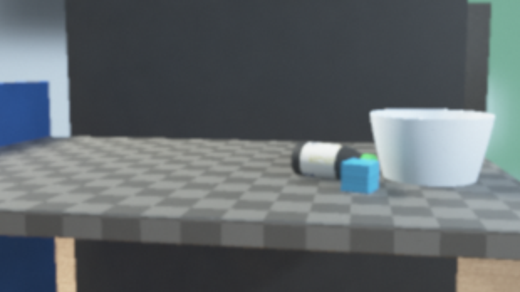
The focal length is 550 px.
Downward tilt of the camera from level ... 8 deg
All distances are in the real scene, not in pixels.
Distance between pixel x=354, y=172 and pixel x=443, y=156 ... 12.3 cm
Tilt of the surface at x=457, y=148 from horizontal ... 77 deg
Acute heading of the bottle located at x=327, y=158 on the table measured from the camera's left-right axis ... 35 deg
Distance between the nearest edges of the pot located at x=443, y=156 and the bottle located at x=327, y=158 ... 1.9 cm
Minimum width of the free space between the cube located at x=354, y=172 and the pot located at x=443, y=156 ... 4.5 cm
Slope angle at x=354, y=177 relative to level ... 90 deg
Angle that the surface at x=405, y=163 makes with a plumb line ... 14 deg
